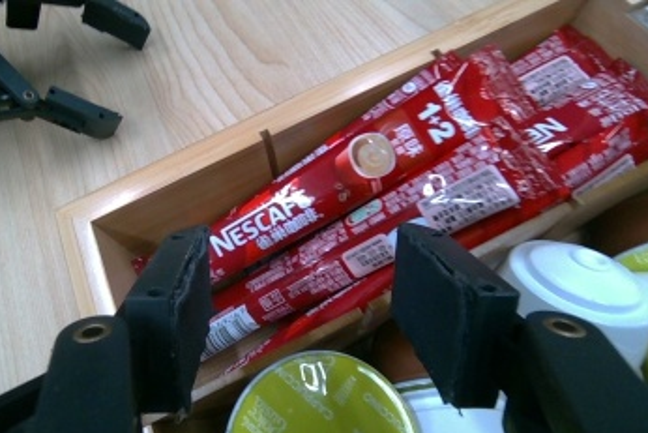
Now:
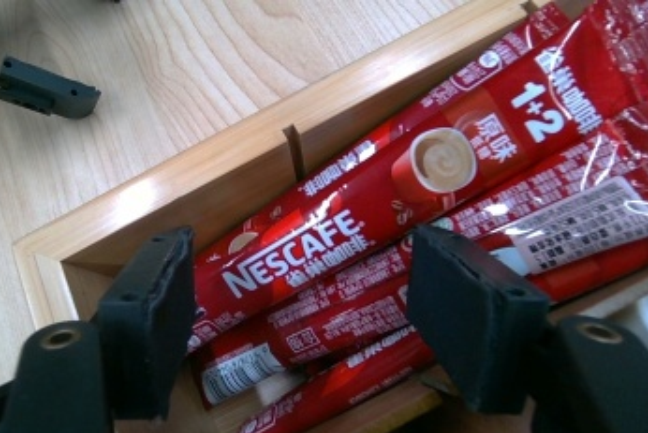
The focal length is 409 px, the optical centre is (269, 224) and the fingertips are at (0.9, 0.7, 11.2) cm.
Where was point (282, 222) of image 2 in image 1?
[256, 199]
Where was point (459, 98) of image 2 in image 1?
[386, 113]
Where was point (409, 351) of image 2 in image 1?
[353, 300]
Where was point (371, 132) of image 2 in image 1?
[327, 139]
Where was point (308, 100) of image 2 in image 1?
[277, 113]
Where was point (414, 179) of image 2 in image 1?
[351, 167]
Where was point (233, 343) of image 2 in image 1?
[217, 306]
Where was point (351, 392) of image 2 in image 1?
[307, 331]
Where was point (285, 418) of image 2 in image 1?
[256, 358]
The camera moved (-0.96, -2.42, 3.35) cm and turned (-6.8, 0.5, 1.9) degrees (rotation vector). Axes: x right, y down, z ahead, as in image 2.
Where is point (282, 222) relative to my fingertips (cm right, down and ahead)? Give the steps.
Match in image 1: (256, 199)
Lens distortion: small
Corrected for the turn = (256, 199) rotated by (6.8, -0.5, -1.9) degrees = (251, 150)
Parallax in y = 150 − 222 = -72 px
Pixels from centre = 150 − 224 = -74 px
Depth = (focal length × move down − pixels from centre × move ahead) ÷ parallax = (409 × (-2.42) − (-74) × 3.35) ÷ (-72) = (-989.78 − (-247.9)) ÷ (-72) = -741.88 ÷ (-72) = 10.3 cm
Right of the camera = (x − centre x) × depth ÷ focal length = (282 − 269) × 10.3 ÷ 409 = 0.3 cm
Down from the camera = (y − centre y) × depth ÷ focal length = (222 − 224) × 10.3 ÷ 409 = -0.1 cm
Offset = (right, down, depth) − fingertips = (0.3, -0.1, 10.3) − (0.9, 0.7, 11.2) = (-0.6, -0.8, -0.9) cm
If I closed now, would that point be between the fingertips? yes
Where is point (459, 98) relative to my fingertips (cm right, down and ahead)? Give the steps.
Match in image 1: (386, 113)
Lens distortion: small
Corrected for the turn = (386, 113) rotated by (6.8, -0.5, -1.9) degrees = (382, 55)
Parallax in x = 382 − 459 = -77 px
Pixels from centre = 382 − 269 = 113 px
Depth = (focal length × move right − pixels from centre × move ahead) ÷ parallax = (409 × (-0.96) − 113 × 3.35) ÷ (-77) = (-392.64 − 378.55) ÷ (-77) = -771.19 ÷ (-77) = 10.0 cm
Right of the camera = (x − centre x) × depth ÷ focal length = (459 − 269) × 10.0 ÷ 409 = 4.6 cm
Down from the camera = (y − centre y) × depth ÷ focal length = (98 − 224) × 10.0 ÷ 409 = -3.1 cm
Offset = (right, down, depth) − fingertips = (4.6, -3.1, 10.0) − (0.9, 0.7, 11.2) = (3.7, -3.8, -1.2) cm
If I closed now, would that point be between the fingertips? no
